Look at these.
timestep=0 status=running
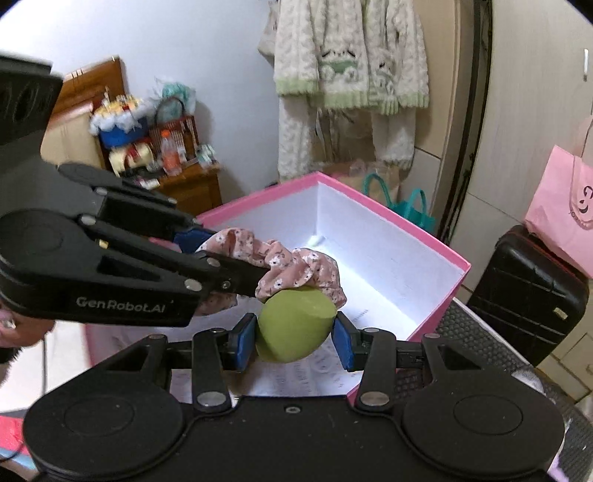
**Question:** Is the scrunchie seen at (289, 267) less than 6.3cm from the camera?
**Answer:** No

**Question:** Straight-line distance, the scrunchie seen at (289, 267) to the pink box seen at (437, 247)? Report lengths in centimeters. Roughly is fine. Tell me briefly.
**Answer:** About 15cm.

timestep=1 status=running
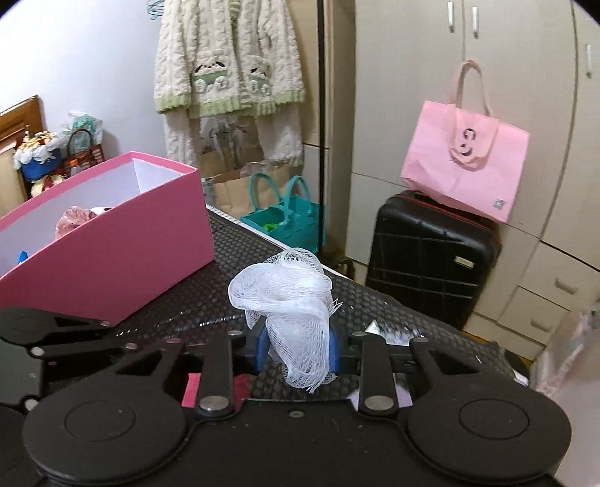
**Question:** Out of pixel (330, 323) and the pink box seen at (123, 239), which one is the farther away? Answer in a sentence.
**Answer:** The pink box seen at (123, 239) is further.

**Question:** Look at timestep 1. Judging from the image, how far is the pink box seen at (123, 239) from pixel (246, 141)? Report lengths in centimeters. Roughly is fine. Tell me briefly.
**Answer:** Estimated: 126cm.

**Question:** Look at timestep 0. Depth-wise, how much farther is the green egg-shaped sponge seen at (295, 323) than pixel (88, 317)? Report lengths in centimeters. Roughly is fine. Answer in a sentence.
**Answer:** It's 5cm deeper.

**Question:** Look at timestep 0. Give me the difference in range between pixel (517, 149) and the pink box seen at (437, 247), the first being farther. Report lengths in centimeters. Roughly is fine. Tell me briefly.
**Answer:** Roughly 36cm farther from the camera.

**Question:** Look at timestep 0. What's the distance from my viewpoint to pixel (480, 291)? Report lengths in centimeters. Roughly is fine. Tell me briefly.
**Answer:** Close to 70cm.

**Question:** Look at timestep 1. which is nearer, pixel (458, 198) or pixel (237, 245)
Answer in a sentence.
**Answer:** Pretty sure it's pixel (237, 245).

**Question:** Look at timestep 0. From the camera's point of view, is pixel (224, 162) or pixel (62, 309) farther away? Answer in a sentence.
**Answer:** Pixel (224, 162) sits farther back.

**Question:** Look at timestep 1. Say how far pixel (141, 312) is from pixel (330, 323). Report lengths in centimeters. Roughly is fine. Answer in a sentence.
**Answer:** I get 21cm.

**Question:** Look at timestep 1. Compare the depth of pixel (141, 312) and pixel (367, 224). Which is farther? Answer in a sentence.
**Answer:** The farther one is pixel (367, 224).

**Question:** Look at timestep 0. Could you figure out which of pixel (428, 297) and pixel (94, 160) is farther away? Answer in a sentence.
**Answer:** The more distant is pixel (94, 160).

